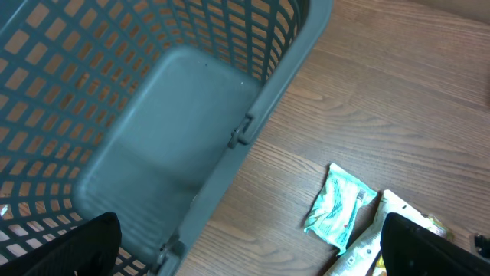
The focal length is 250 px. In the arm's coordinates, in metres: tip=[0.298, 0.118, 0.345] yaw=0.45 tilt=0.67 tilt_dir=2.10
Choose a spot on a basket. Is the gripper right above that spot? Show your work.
Basket: pixel (138, 77)
Where the gripper would land: (257, 200)
Offset right in the picture ≈ -0.215 m
Offset up in the picture ≈ 0.216 m
Picture right, in the arm's axes = (cos(yaw), sin(yaw)) = (cos(0.45), sin(0.45)) = (0.900, 0.435)
Picture up, in the arm's axes = (-sin(yaw), cos(yaw)) = (-0.435, 0.900)
Move = offset right × picture right + offset up × picture up = -0.215 × (0.900, 0.435) + 0.216 × (-0.435, 0.900) = (-0.287, 0.101) m
Target = tip + move = (0.298, 0.118) + (-0.287, 0.101) = (0.011, 0.219) m
Distance to move = √((-0.287)² + 0.101²) = 0.304 m
Lined up (within 0.02 m)? 0.304 ≥ 0.02, so no
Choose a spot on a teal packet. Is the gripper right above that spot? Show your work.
Teal packet: pixel (346, 194)
Where the gripper would land: (257, 200)
Offset right in the picture ≈ 0.145 m
Offset up in the picture ≈ 0.013 m
Picture right, in the arm's axes = (cos(yaw), sin(yaw)) = (cos(0.45), sin(0.45)) = (0.900, 0.435)
Picture up, in the arm's axes = (-sin(yaw), cos(yaw)) = (-0.435, 0.900)
Move = offset right × picture right + offset up × picture up = 0.145 × (0.900, 0.435) + 0.013 × (-0.435, 0.900) = (0.125, 0.075) m
Target = tip + move = (0.298, 0.118) + (0.125, 0.075) = (0.423, 0.193) m
Distance to move = √(0.125² + 0.075²) = 0.146 m
Lined up (within 0.02 m)? 0.146 ≥ 0.02, so no
